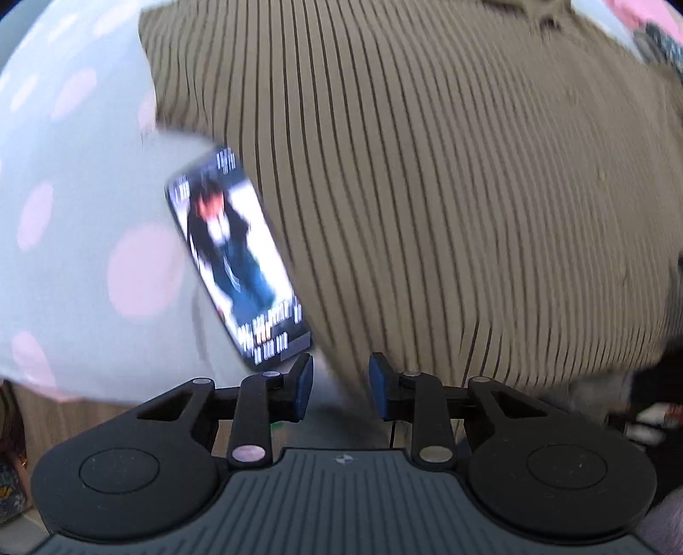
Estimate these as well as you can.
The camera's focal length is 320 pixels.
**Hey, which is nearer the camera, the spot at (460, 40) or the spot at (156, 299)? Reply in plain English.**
Going with the spot at (156, 299).

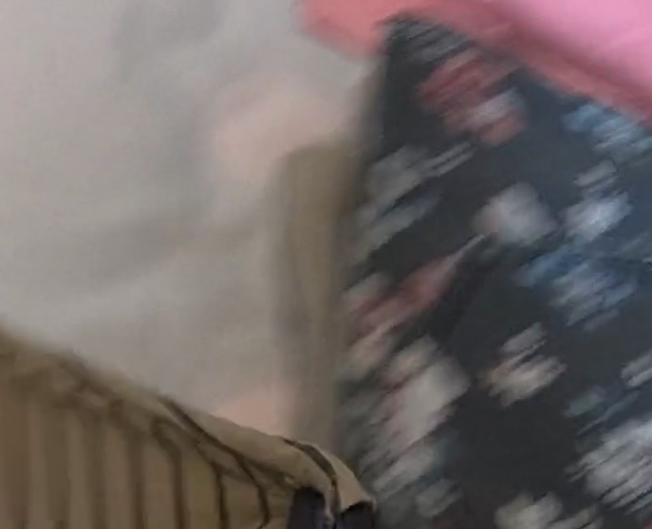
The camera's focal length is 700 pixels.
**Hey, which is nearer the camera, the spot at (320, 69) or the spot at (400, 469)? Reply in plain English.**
Going with the spot at (400, 469).

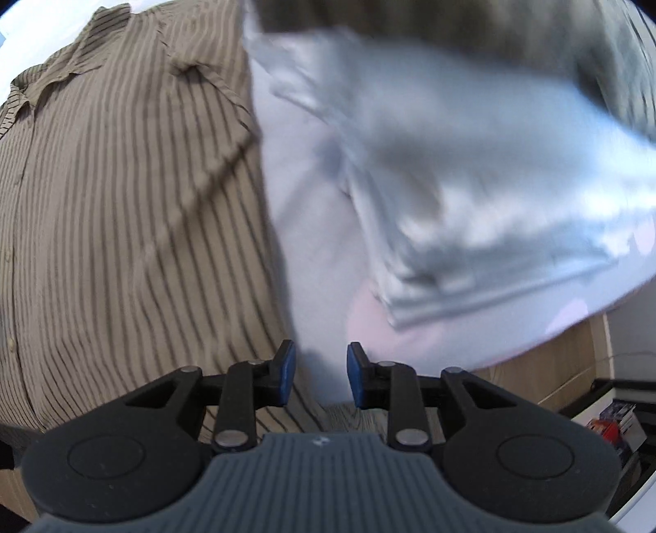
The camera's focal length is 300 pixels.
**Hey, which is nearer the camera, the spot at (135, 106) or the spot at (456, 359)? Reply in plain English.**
Going with the spot at (456, 359).

